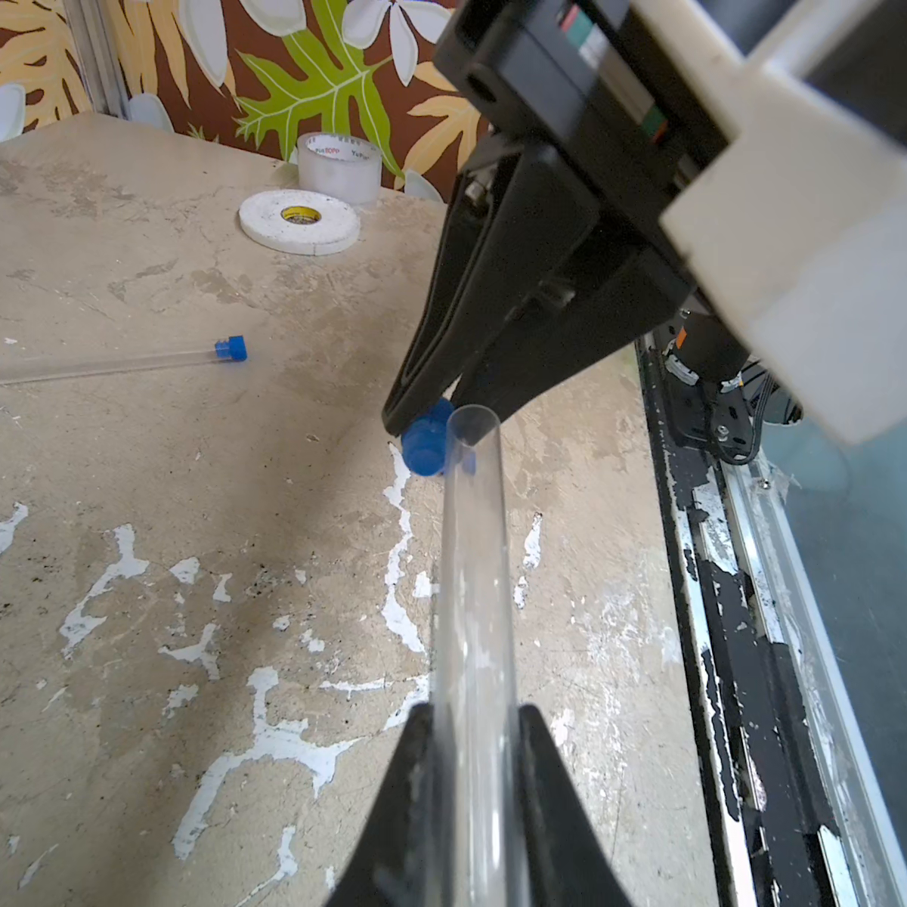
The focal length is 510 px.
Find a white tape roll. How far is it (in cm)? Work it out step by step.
Position in the image: (297, 221)
Edges: (239, 214), (358, 229)
Span in the image = sqrt((358 - 239)**2 + (229 - 214)**2) = 120 px
True span ~ 12.0 cm
Depth = focal length * true span / span in the image = 510 * 12.0 / 120 = 51.0 cm
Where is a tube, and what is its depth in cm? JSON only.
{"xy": [478, 845], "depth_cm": 6.5}
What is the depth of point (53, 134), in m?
0.587
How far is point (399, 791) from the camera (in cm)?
6.9
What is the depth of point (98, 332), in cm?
38.0
